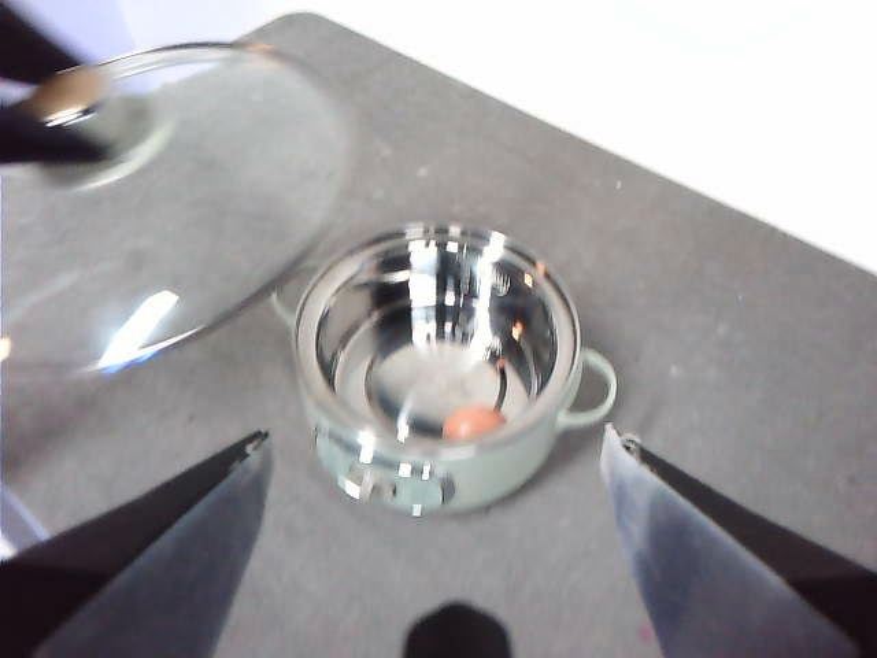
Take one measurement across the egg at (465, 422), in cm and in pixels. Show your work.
Real size ≈ 5.4 cm
Edge pixels: (442, 430), (499, 411)
Size in the image = √((499 - 442)² + (430 - 411)²) = 60 px
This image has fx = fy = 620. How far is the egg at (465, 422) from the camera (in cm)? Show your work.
Distance from the camera = focal length · real size / size in the image = 620 · 5.4 / 60 = 55.8 cm
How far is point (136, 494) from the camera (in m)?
0.555
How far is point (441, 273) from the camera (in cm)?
56.6
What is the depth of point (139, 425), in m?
0.593
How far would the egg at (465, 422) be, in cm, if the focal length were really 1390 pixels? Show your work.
Distance from the camera = focal length · real size / size in the image = 1390 · 5.4 / 60 = 125.1 cm
